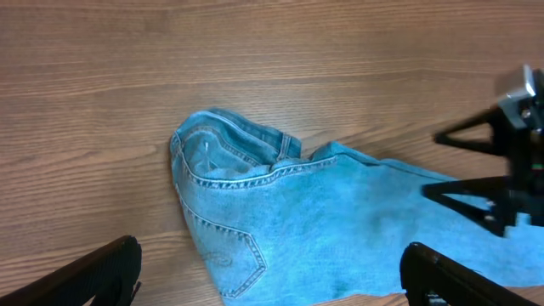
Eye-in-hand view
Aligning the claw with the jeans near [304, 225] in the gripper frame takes 4.6 cm to the right and 19.7 cm down.
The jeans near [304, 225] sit 39.9 cm from the camera.
